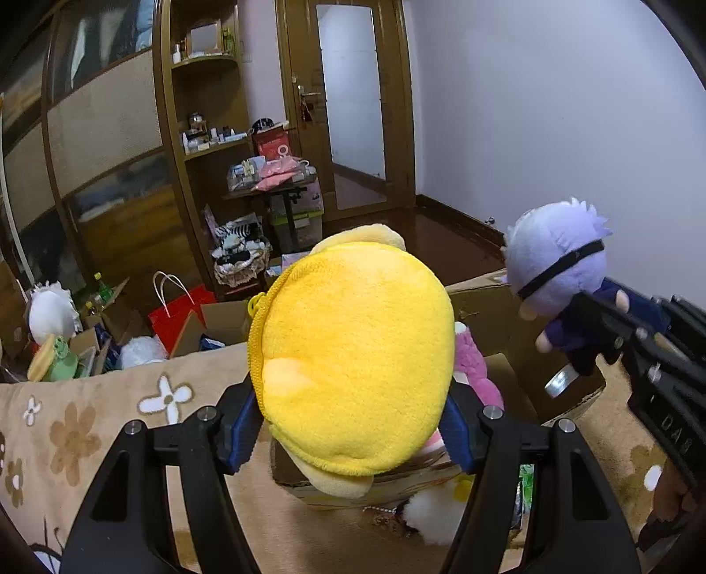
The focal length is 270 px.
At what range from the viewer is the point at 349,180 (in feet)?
6.14

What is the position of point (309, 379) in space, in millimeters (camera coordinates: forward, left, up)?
(80, 12, -28)

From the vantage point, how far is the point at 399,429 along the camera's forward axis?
0.07m

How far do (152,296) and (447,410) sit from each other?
1.49 metres

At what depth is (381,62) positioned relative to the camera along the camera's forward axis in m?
1.40

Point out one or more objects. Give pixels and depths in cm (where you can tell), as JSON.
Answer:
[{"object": "round yellow plush", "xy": [357, 353], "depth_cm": 8.0}, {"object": "open cardboard box", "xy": [507, 379], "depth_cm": 26.4}, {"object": "red bag", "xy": [176, 316], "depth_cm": 68.2}, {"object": "beige flowered blanket", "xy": [88, 433]}]

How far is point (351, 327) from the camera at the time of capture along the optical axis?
83 mm

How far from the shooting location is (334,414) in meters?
0.08

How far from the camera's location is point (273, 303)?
89 mm

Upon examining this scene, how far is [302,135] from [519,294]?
68.22 inches

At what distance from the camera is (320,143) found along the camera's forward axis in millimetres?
1603

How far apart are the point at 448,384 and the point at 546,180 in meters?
1.38

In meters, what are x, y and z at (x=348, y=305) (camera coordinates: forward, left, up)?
(0.085, 0.000, -0.005)

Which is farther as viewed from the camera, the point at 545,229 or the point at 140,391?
the point at 140,391

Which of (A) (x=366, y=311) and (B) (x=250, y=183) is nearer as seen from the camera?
(A) (x=366, y=311)

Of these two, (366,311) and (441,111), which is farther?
(441,111)

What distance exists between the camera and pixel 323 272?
90mm

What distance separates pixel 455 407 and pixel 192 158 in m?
1.21
